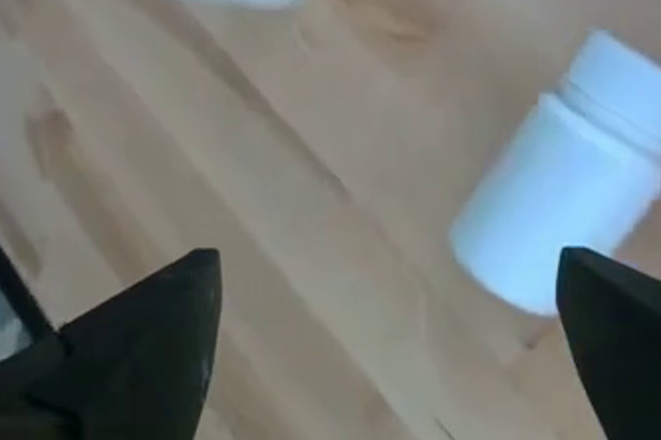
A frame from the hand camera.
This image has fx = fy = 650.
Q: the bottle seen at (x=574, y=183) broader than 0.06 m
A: No
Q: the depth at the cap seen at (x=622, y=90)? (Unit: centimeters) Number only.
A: 15.3
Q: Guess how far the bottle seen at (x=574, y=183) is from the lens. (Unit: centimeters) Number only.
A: 15.9
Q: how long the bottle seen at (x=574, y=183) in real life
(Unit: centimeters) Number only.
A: 6.9
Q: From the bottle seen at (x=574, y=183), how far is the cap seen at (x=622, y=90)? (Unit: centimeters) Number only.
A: 2.5
